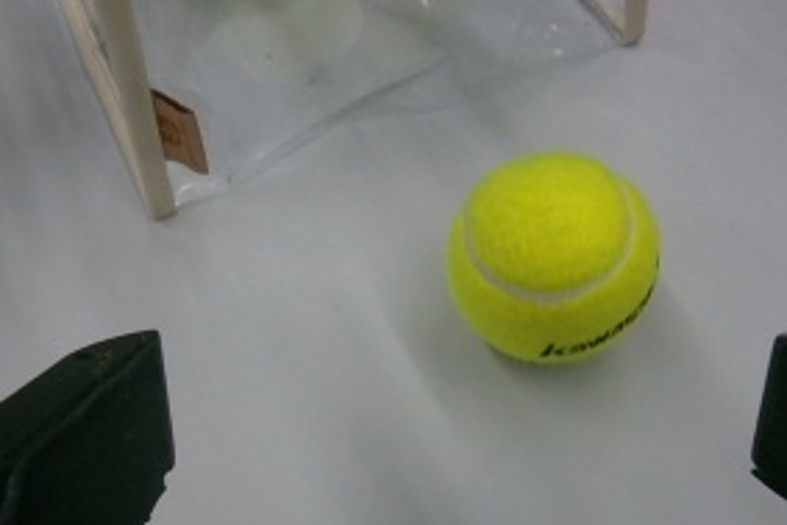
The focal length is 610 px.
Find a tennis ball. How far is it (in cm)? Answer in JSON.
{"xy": [552, 237], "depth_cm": 16.4}
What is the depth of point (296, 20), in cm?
30.6
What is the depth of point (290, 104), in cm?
27.8
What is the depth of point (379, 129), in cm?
27.0
